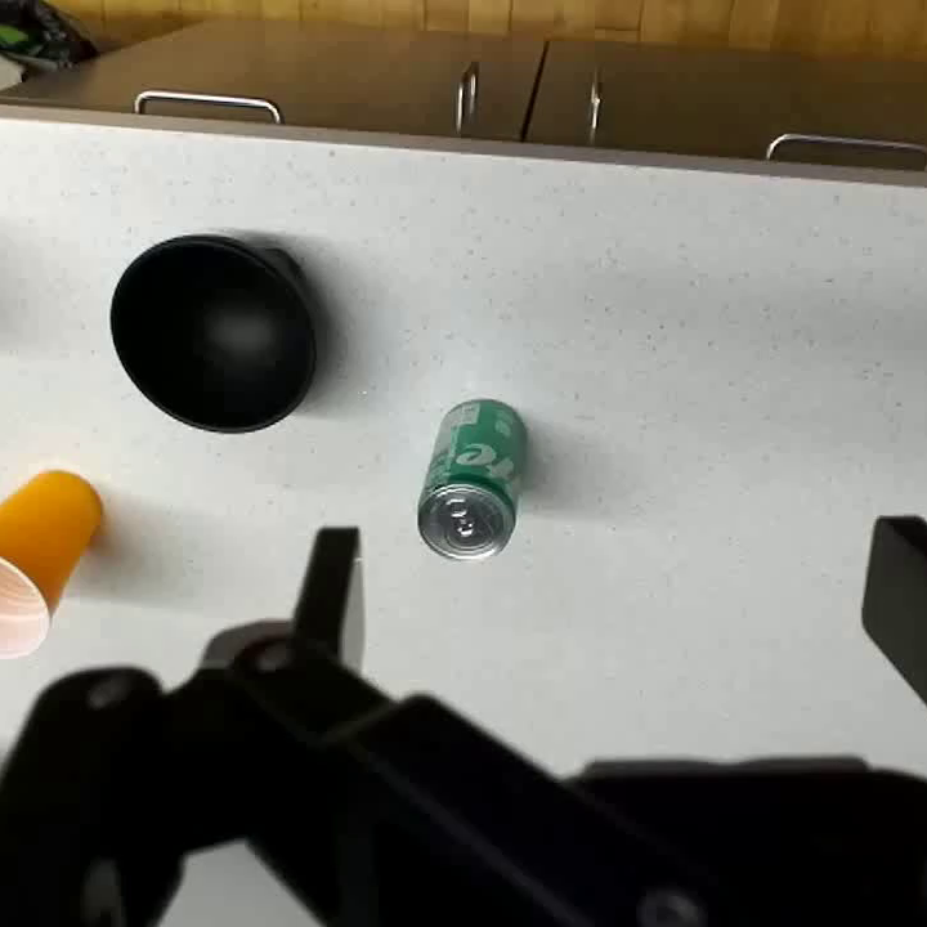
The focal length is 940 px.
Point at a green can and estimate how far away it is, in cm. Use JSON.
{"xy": [478, 461], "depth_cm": 53.9}
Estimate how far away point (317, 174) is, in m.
0.546
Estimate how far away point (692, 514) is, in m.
0.630
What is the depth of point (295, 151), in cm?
54.1
